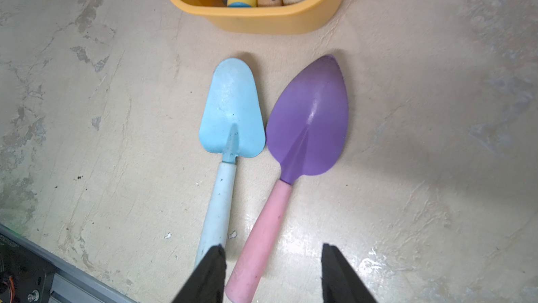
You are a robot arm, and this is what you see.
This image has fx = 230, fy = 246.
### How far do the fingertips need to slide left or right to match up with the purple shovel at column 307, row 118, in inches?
For the purple shovel at column 307, row 118: 1.3 in to the right.

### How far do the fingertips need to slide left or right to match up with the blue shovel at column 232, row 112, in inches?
For the blue shovel at column 232, row 112: 1.7 in to the left.

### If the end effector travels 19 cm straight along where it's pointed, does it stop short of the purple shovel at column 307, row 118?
no

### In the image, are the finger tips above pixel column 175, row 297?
Yes.

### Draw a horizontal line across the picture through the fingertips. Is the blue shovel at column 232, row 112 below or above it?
The blue shovel at column 232, row 112 appears above the fingertips in the picture.

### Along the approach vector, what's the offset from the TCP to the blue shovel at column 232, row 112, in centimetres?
16.2 cm.

